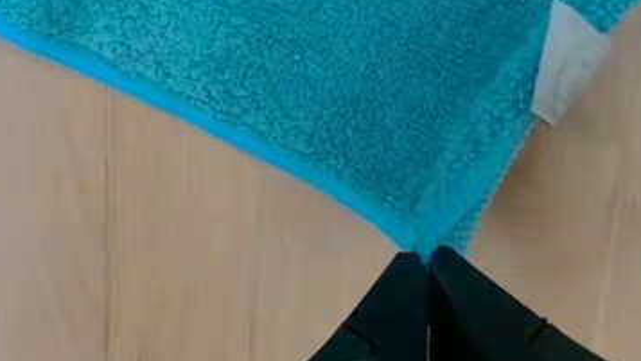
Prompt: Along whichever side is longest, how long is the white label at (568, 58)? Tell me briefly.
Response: Around 0.9 inches, longest side.

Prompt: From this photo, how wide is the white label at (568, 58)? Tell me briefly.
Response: Probably around 0.5 inches.

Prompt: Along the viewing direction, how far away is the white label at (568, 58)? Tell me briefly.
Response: Somewhere near 5.3 inches.

